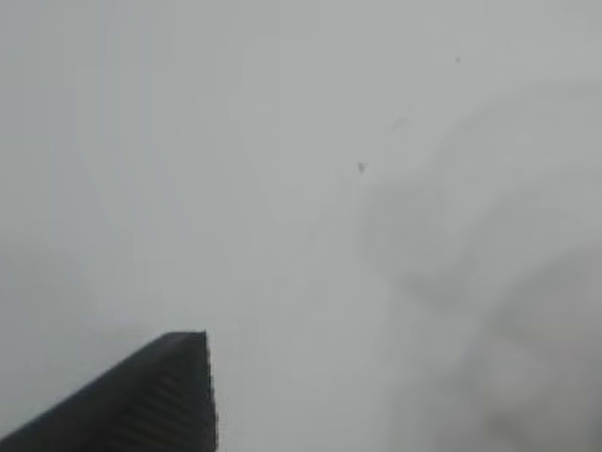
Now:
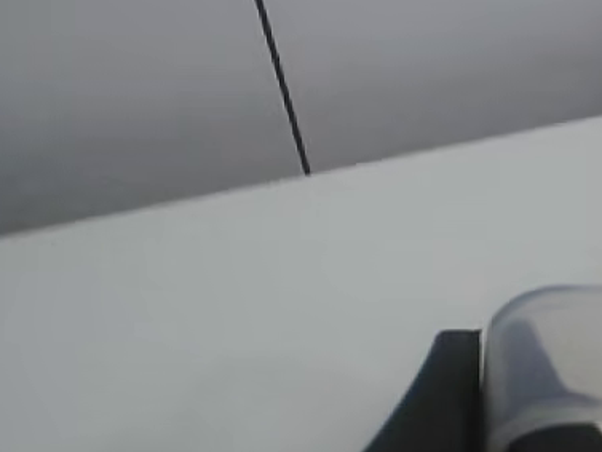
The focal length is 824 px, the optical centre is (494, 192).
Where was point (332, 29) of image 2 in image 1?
out of view
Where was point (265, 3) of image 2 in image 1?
out of view
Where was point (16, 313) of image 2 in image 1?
out of view
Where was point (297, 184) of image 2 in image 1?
out of view
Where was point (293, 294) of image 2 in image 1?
out of view
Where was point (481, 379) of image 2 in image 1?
on the gripper
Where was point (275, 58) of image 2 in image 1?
out of view
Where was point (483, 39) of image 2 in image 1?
out of view
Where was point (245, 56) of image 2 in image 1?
out of view
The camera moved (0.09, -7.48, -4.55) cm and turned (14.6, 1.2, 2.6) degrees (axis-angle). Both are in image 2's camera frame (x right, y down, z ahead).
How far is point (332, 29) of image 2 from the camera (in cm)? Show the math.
In image 1: out of view, so can't triangulate
Estimated depth ≈ 45.2 cm
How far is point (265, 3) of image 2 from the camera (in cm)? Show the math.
In image 1: out of view, so can't triangulate
Estimated depth ≈ 43.4 cm
